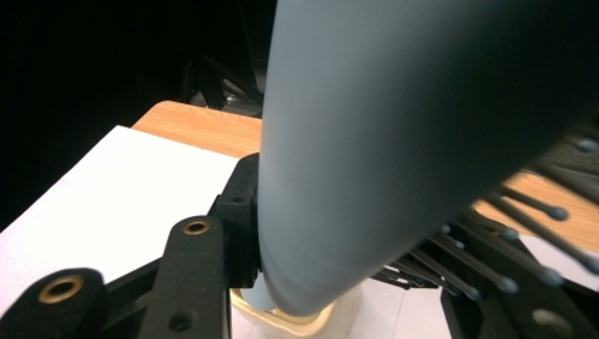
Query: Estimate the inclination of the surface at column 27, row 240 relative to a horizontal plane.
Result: ~0 deg
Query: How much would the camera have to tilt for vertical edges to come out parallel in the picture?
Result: ~49 deg
